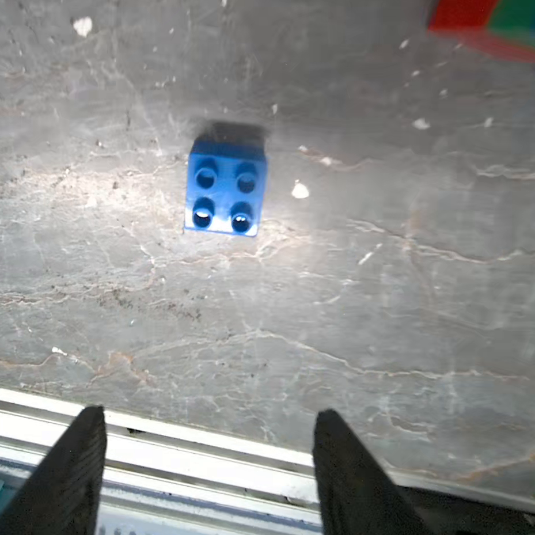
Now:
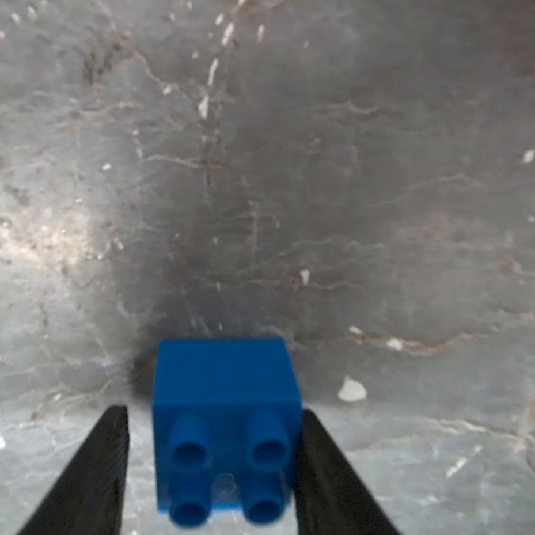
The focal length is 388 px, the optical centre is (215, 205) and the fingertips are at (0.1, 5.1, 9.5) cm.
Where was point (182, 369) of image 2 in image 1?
[202, 151]
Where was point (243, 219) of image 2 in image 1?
[242, 68]
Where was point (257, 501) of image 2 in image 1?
[235, 217]
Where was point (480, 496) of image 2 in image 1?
[381, 283]
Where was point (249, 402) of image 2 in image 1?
[235, 160]
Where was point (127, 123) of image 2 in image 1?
[184, 6]
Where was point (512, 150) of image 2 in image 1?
[395, 39]
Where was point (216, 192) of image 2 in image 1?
[228, 51]
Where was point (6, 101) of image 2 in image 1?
out of view
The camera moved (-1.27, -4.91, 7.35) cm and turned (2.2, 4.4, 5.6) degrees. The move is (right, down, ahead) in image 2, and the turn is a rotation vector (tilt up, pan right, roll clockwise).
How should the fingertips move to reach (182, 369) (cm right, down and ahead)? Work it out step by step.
In image 1: (202, 151)
Lens distortion: small, but non-square pixels can throw off triangulation
Depth ≈ 8.8 cm
Right of the camera ≈ -0.8 cm
Down from the camera ≈ 3.5 cm
Offset = (right, down, depth) − fingertips = (-0.8, 3.5, 8.8) − (0.1, 5.1, 9.5) = (-0.9, -1.6, -0.7) cm
Would closing now pinch that exact spot? maybe
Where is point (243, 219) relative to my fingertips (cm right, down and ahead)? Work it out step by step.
In image 1: (242, 68)
Lens distortion: small, but non-square pixels can throw off triangulation
Depth ≈ 8.7 cm
Right of the camera = (x − centre x) × depth / focal length = (243 − 215) × 8.7 / 388 = 0.6 cm
Down from the camera = (y − centre y) × depth / focal length = (219 − 205) × 8.7 / 388 = 0.3 cm
Offset = (right, down, depth) − fingertips = (0.6, 0.3, 8.7) − (0.1, 5.1, 9.5) = (0.5, -4.8, -0.8) cm
Would closing now pinch that exact spot? no
